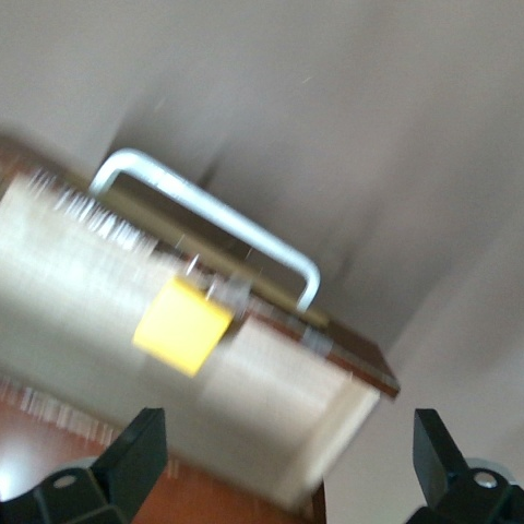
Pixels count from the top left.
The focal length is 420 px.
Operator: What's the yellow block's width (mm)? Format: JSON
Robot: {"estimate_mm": 51}
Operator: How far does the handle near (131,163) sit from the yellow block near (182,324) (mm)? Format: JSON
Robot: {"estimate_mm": 115}
